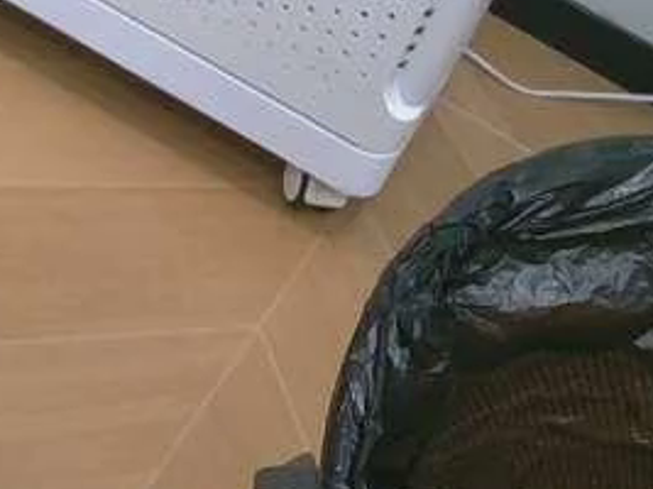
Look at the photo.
1. Give the depth of the spot at pixel x=231, y=465 relative to the camera.
58.0 centimeters
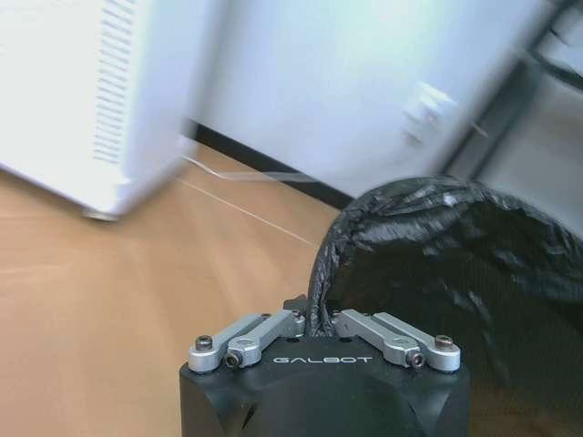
2. Give the depth of the spot at pixel x=56, y=166 relative to the camera.
64.3 centimeters
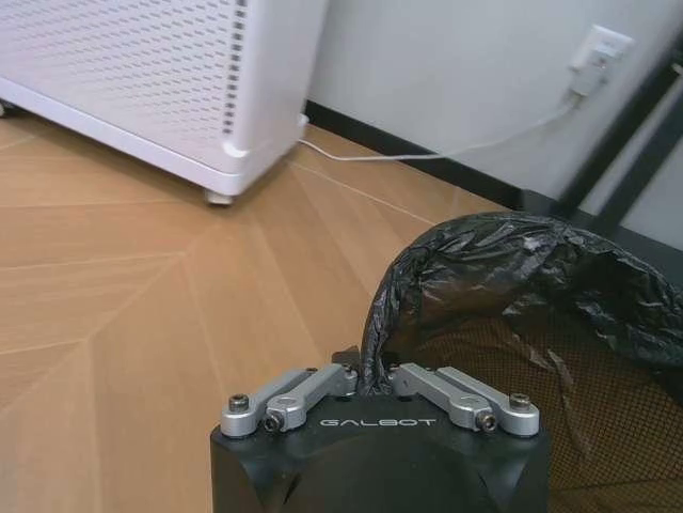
3. Give the depth of the trash bin at x=512, y=310 relative to the camera.
25.0 centimeters
